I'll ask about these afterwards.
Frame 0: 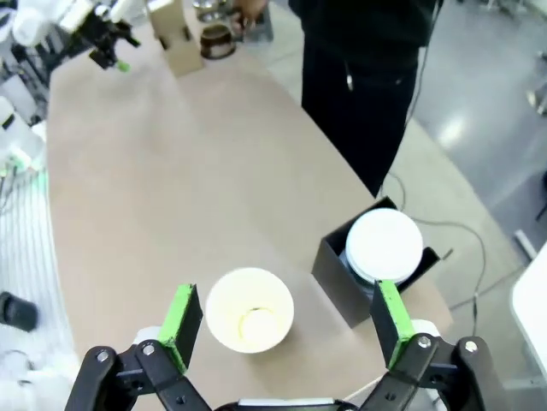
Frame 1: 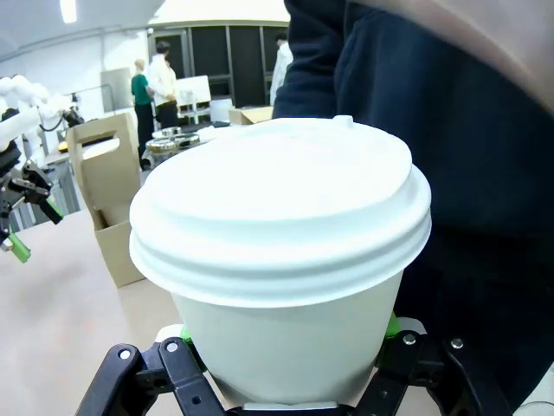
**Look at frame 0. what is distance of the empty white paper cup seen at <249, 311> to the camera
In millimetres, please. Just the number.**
401

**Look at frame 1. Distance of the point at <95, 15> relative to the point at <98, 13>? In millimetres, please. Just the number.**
56

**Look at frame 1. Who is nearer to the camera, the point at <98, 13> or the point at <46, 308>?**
point at <46, 308>

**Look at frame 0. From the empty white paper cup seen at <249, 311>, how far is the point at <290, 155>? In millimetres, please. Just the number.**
320

